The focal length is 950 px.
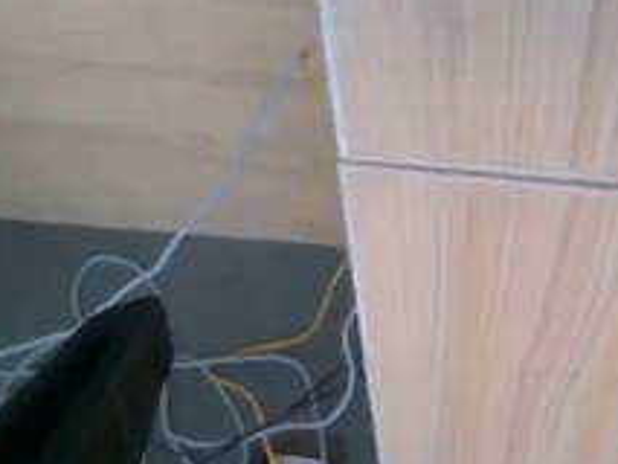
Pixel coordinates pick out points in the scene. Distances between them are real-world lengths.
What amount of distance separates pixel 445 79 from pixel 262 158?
2.510 ft

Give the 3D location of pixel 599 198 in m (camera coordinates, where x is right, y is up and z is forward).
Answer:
(0.113, 0.014, 0.363)

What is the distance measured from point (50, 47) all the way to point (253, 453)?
1.517ft

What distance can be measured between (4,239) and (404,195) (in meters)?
0.96

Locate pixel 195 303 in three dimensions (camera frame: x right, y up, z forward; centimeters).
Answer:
(-13.0, -8.7, 117.3)

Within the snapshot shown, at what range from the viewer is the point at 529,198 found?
370 mm

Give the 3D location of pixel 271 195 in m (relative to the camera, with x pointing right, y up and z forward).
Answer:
(-0.039, 0.039, 1.136)

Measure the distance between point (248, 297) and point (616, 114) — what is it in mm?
867

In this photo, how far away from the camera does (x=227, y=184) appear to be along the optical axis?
1.14 m

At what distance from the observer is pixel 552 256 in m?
0.40

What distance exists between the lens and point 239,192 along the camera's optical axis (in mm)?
1148

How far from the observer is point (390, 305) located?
456 millimetres

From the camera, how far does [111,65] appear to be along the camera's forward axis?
1024 mm

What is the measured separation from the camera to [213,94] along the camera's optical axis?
102.8 centimetres

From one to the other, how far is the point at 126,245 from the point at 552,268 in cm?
88.2

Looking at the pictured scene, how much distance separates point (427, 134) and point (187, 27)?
0.65 metres

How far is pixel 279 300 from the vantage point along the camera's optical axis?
1.16m

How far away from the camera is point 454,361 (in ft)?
1.61
